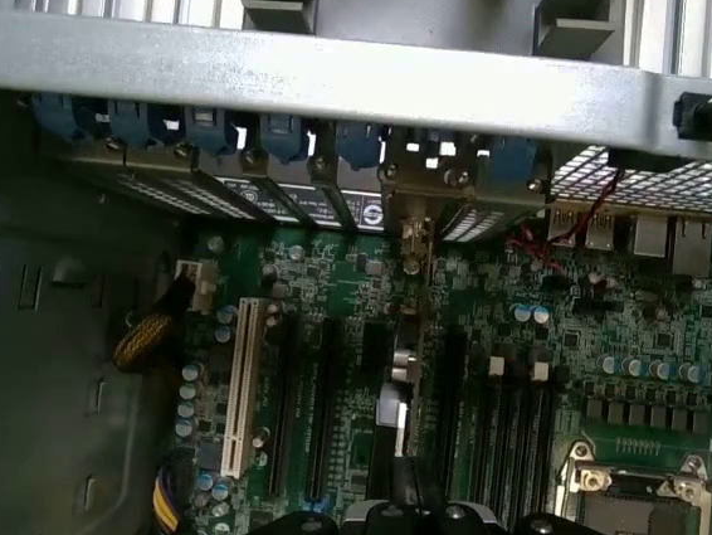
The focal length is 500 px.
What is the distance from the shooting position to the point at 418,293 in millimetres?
250

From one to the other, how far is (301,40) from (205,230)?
0.172 meters

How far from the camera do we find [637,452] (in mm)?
236

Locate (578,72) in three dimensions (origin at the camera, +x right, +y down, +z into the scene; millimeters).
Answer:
(45, -39, 98)

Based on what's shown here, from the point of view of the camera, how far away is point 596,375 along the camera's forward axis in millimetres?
240

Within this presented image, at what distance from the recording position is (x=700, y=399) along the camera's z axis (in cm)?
23.6

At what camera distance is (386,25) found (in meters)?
0.275

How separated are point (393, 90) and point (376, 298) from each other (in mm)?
159

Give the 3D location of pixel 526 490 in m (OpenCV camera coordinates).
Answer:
(0.084, 0.110, 0.237)

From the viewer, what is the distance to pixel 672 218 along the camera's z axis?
0.708 ft

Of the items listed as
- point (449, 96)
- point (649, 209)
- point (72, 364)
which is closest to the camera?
point (449, 96)

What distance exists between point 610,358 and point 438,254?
9.9cm

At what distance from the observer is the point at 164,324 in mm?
190

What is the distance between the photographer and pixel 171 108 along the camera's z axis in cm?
14.0

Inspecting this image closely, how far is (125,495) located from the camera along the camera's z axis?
223 mm

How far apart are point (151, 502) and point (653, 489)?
0.249m

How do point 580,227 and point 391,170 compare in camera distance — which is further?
point 580,227

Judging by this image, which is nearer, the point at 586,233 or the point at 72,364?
the point at 72,364

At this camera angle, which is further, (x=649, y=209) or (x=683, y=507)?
(x=683, y=507)

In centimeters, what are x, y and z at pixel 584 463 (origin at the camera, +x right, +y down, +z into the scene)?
(11.2, 9.7, 23.6)

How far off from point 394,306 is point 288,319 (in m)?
0.053

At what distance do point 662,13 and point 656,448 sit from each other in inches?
9.39

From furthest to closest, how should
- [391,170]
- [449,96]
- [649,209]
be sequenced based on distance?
[649,209] > [391,170] > [449,96]
